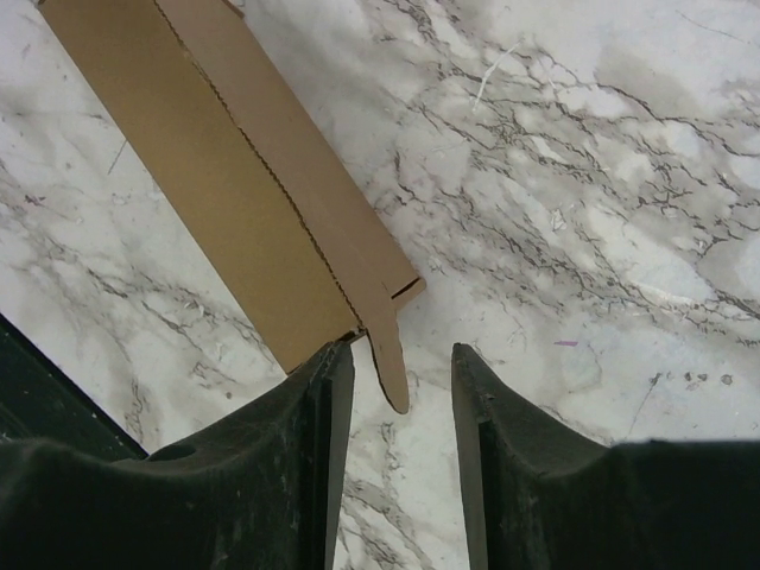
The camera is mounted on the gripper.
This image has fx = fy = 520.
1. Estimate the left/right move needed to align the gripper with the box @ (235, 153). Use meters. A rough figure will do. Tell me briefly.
0.06 m left, approximately.
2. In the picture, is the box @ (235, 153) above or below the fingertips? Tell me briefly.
In the picture, the box @ (235, 153) is above the fingertips.
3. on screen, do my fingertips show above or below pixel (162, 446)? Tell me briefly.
The fingertips appear above pixel (162, 446) in the photo.
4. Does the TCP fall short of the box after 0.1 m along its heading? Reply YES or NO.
NO
